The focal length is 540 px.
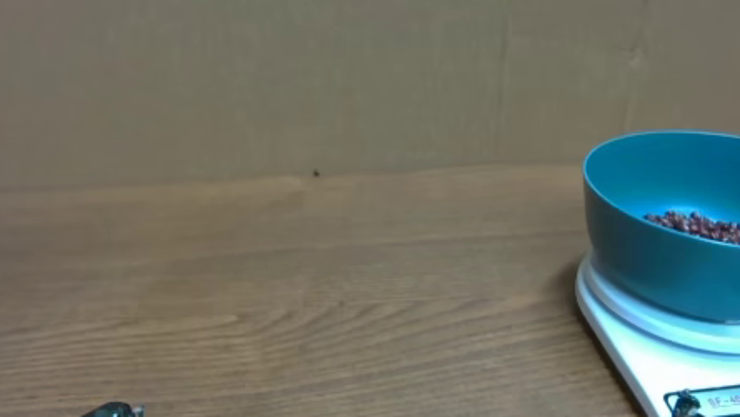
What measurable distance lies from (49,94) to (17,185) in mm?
118

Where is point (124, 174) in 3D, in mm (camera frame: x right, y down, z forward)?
(-271, -37, 621)

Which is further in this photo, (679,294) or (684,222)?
(684,222)

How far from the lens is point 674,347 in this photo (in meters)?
0.30

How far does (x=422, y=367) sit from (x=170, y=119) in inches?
16.06

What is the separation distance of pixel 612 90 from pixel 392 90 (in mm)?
245

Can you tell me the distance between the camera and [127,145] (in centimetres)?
60.9

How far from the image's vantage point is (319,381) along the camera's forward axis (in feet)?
1.08

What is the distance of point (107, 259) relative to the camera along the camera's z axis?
47.6 centimetres

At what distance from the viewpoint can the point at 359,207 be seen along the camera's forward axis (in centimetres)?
53.7

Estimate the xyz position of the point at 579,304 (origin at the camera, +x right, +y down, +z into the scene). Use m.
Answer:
(0.151, 0.069, 0.378)

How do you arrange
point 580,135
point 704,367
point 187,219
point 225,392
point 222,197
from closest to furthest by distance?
point 704,367 → point 225,392 → point 187,219 → point 222,197 → point 580,135

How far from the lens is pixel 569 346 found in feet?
1.12

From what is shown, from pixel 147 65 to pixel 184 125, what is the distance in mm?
68

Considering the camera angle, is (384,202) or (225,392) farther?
(384,202)

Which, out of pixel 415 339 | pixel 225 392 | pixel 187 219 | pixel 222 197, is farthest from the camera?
pixel 222 197

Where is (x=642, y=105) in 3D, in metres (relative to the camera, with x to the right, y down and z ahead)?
(0.309, -0.116, 0.599)

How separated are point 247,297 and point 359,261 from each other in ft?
0.31

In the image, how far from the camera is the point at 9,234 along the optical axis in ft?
1.74

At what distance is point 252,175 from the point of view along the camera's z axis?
62.5cm

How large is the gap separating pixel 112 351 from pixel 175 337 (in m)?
0.04

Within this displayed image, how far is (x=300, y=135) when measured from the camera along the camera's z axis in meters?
0.61

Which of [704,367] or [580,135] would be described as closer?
[704,367]
